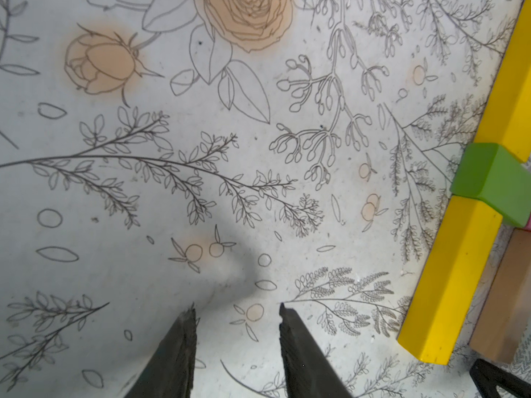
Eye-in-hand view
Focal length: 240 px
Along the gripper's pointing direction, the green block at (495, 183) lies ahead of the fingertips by 58 mm.
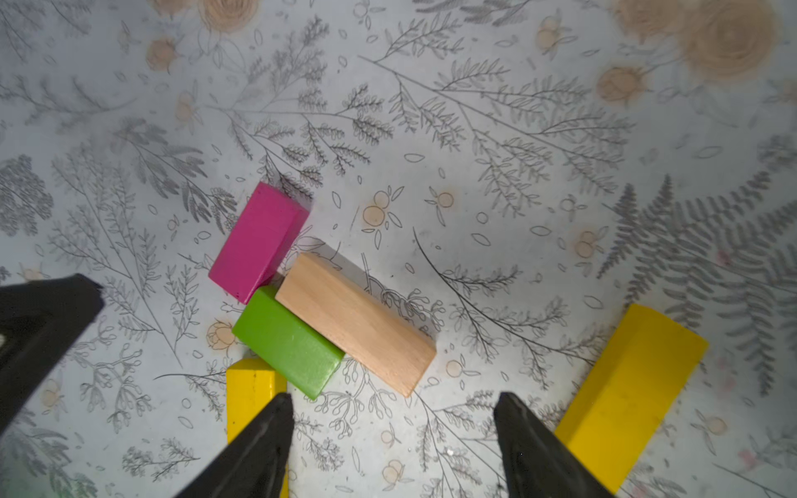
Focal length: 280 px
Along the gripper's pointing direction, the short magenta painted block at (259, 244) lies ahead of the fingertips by 80 mm.
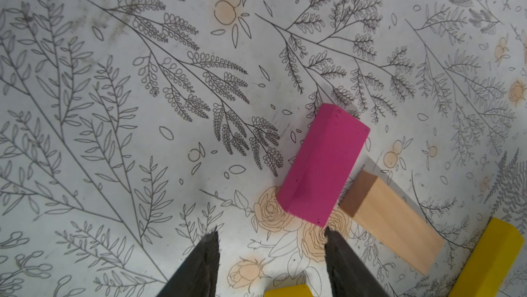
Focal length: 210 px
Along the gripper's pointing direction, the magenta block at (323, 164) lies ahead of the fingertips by 30 mm.
